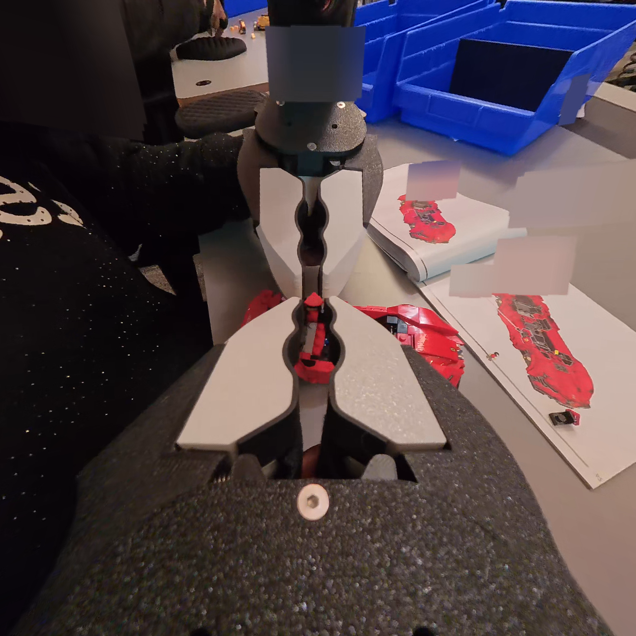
Input: From where this photo was taken, how far away is point [385, 399] (centimeters)? Round it.
Output: Somewhere near 8 cm.
Input: Taking point [343, 194] as the closer one, how much farther is point [174, 319] (centimeters)? Round it.
Output: Approximately 11 cm.
Input: Which is at a greater distance from the camera, point [139, 279] or point [521, 371]?
Output: Point [139, 279] is deeper.
Input: Camera-to-point [55, 555] range (centimeters)? Round it.
Output: Approximately 15 cm.
Input: Point [174, 319] is how far from point [385, 399] (centimeters)? Round it.
Output: About 26 cm apart.
Input: Point [139, 279] to point [343, 194], how far (centimeters)? Round it.
Output: Straight line: 23 cm.
Input: How far is point [521, 371] away from point [55, 555] (centimeters)? Round it.
Output: That's roughly 33 cm.
